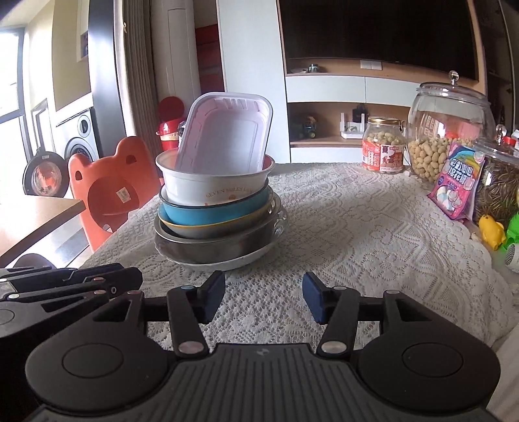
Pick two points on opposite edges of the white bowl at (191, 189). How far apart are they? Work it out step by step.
True size: about 11.7 cm
Opposite edges: (163, 176), (264, 182)
Size in the image = sqrt((264 - 163)^2 + (182 - 176)^2) = 101 px
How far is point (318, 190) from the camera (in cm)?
50.0
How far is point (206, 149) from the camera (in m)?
0.332
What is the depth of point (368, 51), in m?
1.365
